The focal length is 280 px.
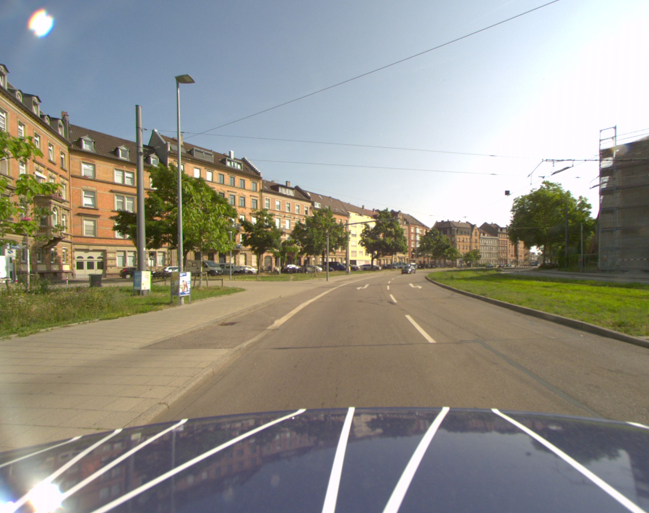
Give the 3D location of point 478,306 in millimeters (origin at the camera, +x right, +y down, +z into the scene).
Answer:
(5796, 1896, 9829)

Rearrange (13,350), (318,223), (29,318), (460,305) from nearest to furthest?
1. (13,350)
2. (29,318)
3. (460,305)
4. (318,223)

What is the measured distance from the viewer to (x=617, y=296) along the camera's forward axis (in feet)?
33.4

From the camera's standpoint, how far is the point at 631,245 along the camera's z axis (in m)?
24.9

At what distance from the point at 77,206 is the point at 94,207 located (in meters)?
1.54

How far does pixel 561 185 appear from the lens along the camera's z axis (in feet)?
165

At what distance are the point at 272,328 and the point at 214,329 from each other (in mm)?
1591

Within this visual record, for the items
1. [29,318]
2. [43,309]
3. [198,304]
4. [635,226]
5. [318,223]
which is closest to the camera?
[29,318]

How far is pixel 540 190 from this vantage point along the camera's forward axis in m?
51.8

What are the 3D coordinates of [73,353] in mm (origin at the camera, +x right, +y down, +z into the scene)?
(-4660, 1835, 5671)

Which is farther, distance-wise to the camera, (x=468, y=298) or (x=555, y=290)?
(x=555, y=290)

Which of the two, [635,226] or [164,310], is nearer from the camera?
[164,310]

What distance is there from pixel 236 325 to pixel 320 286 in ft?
45.2

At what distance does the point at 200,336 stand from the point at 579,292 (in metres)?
15.7

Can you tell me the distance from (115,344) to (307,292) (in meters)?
12.4

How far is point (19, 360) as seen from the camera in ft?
17.3

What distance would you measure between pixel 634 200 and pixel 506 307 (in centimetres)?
3038

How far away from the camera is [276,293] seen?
17.1 m

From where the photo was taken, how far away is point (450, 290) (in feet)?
49.3

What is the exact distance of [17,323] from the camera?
714 cm

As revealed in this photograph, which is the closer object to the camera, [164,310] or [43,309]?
[43,309]

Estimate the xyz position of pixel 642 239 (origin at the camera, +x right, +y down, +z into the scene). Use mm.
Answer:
(29967, -1635, 23422)

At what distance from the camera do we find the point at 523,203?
170 ft
